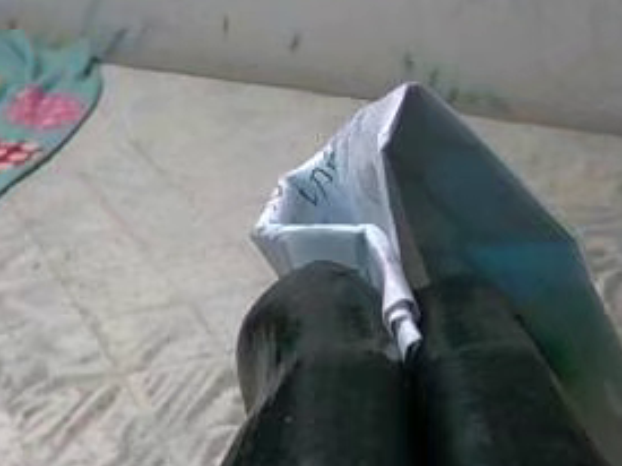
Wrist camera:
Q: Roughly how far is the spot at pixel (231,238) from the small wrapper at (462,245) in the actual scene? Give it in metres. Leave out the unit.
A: 0.885
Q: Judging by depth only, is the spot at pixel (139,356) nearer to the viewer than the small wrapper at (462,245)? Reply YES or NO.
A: NO
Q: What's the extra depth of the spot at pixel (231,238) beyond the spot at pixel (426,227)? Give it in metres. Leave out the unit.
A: 0.882
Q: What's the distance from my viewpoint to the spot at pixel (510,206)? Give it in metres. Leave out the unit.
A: 0.119
